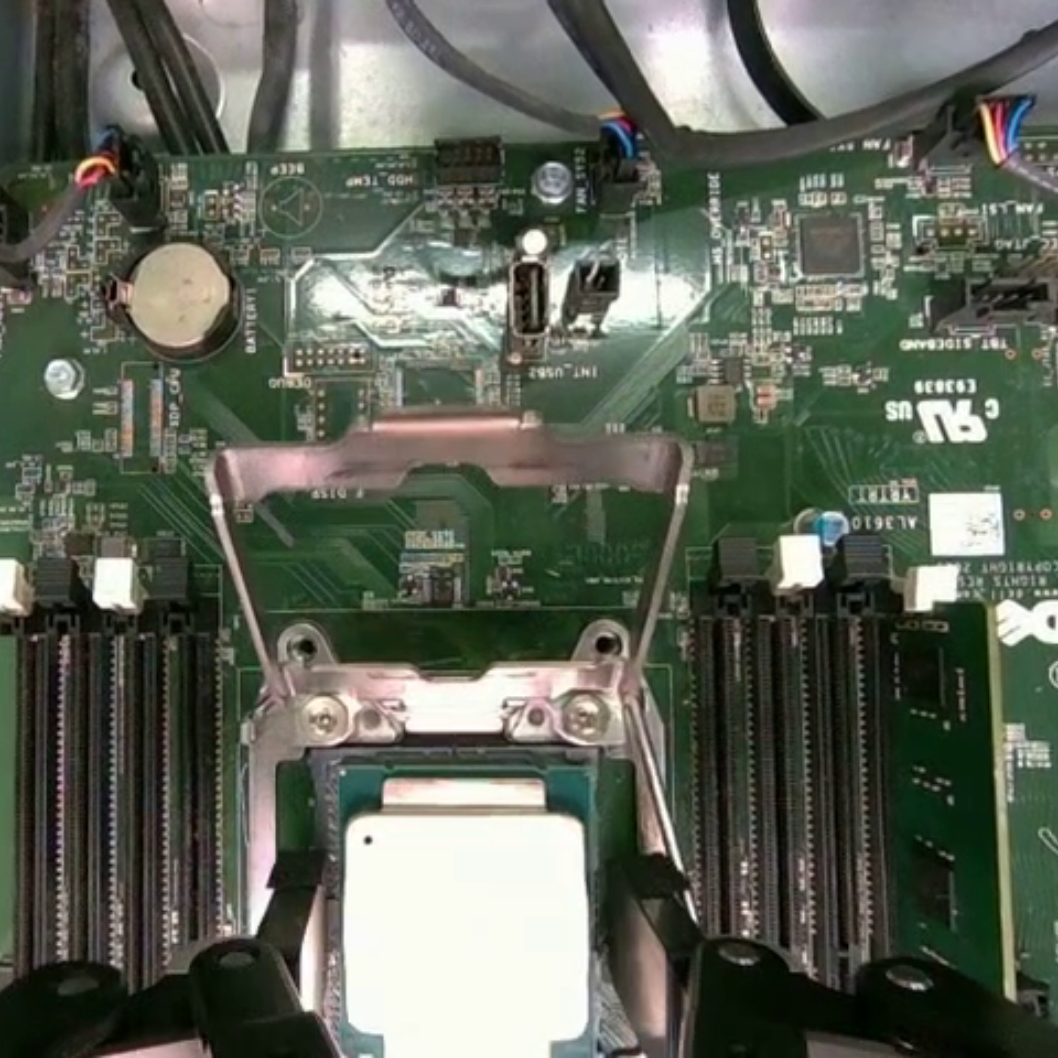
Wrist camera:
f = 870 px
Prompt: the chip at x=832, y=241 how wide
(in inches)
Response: 0.5in

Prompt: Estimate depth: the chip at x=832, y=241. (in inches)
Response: 6.4in

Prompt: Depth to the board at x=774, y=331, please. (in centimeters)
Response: 16.3cm

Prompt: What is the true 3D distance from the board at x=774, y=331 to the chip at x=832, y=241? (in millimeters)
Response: 21mm

